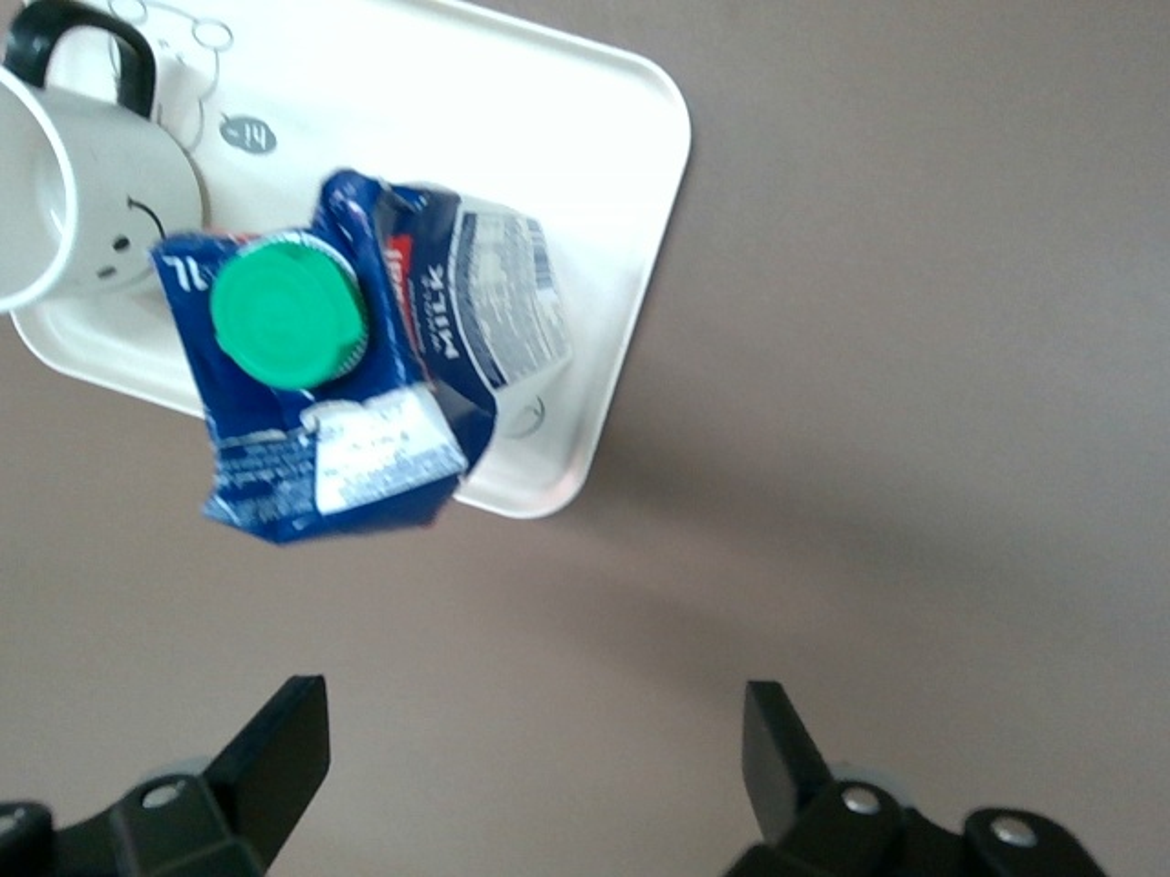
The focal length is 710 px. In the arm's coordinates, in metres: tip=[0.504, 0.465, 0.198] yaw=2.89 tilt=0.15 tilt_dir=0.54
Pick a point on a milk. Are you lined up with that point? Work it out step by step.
Milk: pixel (350, 366)
Going straight down, the gripper lands at: (605, 470)
Offset right in the picture ≈ -0.043 m
Offset up in the picture ≈ 0.077 m
Picture right, in the arm's axes = (cos(yaw), sin(yaw)) = (cos(2.89), sin(2.89)) = (-0.969, 0.249)
Picture up, in the arm's axes = (-sin(yaw), cos(yaw)) = (-0.249, -0.969)
Move = offset right × picture right + offset up × picture up = -0.043 × (-0.969, 0.249) + 0.077 × (-0.249, -0.969) = (0.022, -0.085) m
Goal = tip + move = (0.504, 0.465) + (0.022, -0.085) = (0.526, 0.380) m
Length of the move = √(0.022² + (-0.085)²) = 0.088 m
Lined up (within 0.02 m)? 0.088 ≥ 0.02, so no
